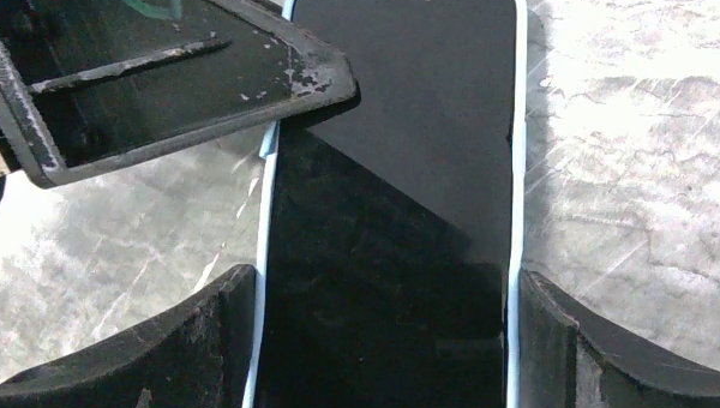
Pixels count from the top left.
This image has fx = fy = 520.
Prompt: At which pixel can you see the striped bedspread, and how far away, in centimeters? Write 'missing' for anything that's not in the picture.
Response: missing

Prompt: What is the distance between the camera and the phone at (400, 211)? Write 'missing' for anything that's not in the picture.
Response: 14.7 centimetres

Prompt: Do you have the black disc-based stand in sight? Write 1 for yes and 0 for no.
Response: 0

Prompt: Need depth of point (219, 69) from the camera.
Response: 14.8 centimetres

